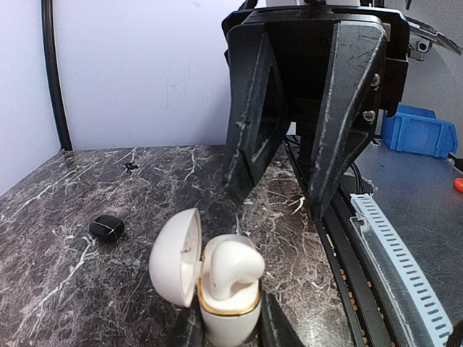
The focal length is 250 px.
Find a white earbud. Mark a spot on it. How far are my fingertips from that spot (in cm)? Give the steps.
Where the fingertips would meet: pixel (231, 305), depth ≈ 9.2 cm
White earbud: pixel (236, 263), depth ≈ 7.5 cm
Forward = object depth − fingertip depth = 7.5 − 9.2 = -1.7 cm
Right of the fingertips ≈ 0.1 cm
Down from the fingertips ≈ -2.6 cm
Straight-line distance = √(forward² + right² + down²) = √((-1.7)² + 0.1² + (-2.6)²) = 3.1 cm
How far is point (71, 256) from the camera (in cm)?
29.3
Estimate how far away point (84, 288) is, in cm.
24.7
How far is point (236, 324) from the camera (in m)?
0.069
